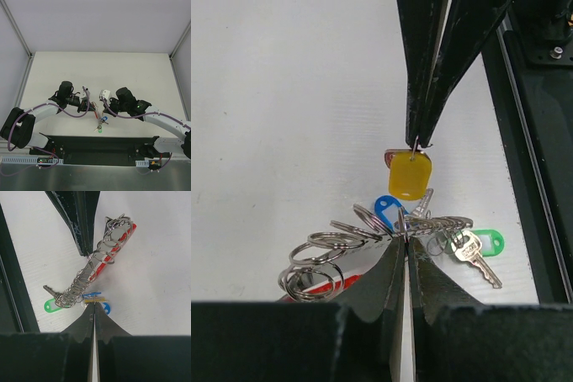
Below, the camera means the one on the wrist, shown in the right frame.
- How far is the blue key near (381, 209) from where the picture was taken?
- Close to 27.5 cm.
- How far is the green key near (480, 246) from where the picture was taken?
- Close to 27.2 cm.
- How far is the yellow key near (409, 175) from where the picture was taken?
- Close to 17.9 cm.
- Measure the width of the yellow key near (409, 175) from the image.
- 2.2 cm, roughly.
